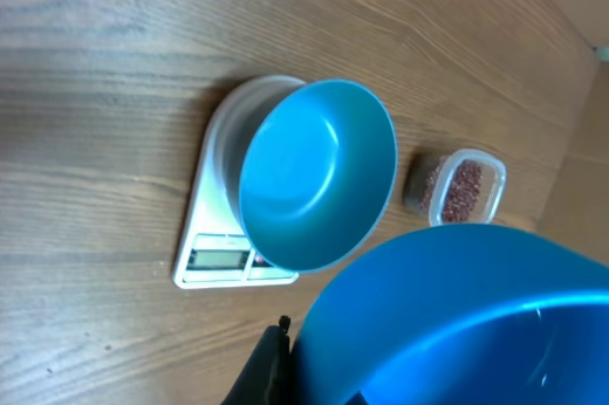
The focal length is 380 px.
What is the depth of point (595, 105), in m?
0.84
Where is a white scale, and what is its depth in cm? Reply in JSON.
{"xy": [219, 262], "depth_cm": 38.5}
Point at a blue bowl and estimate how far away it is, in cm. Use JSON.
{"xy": [320, 162], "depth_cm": 38.9}
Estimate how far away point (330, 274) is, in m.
0.52
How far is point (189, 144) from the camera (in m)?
0.34
